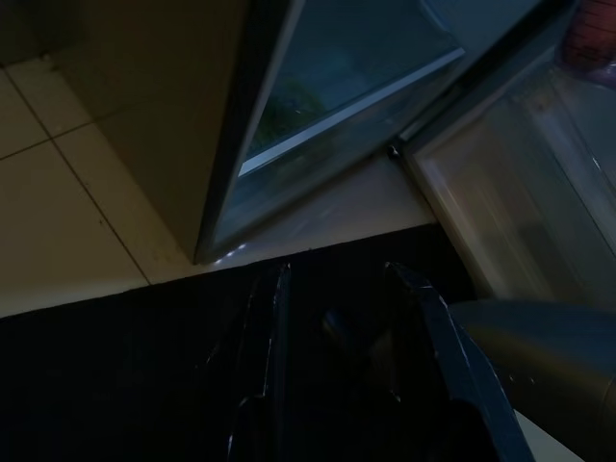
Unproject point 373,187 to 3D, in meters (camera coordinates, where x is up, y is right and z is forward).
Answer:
(0.095, 0.134, 0.840)

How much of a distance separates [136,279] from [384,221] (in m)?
0.496

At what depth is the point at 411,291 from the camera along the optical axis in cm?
9.0

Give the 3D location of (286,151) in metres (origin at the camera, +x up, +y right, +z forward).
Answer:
(0.094, -0.030, 0.455)

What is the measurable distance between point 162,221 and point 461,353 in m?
0.672

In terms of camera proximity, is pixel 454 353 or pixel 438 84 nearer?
pixel 454 353

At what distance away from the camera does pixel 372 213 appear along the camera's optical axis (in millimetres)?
823

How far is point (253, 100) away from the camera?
0.225 m

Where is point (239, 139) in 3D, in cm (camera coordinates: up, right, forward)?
(6.4, -5.1, 26.7)

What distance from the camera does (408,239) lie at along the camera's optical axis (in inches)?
32.54

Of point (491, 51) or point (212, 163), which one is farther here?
point (491, 51)

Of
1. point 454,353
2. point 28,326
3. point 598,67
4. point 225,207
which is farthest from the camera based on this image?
point 28,326

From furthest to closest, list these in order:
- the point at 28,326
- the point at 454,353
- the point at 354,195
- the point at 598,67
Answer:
the point at 354,195 → the point at 28,326 → the point at 598,67 → the point at 454,353

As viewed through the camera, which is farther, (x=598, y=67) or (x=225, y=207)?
(x=225, y=207)

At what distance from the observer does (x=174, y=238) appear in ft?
2.180

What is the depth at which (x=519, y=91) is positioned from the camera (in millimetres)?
568

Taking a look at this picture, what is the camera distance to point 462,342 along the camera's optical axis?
7.6cm

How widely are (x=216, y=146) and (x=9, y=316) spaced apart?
506 millimetres

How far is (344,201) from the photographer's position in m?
0.810

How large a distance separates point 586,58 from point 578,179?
338 millimetres

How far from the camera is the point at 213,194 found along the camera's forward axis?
1.216ft

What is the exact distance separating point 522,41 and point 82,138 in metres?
0.728

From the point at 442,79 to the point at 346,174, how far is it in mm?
270
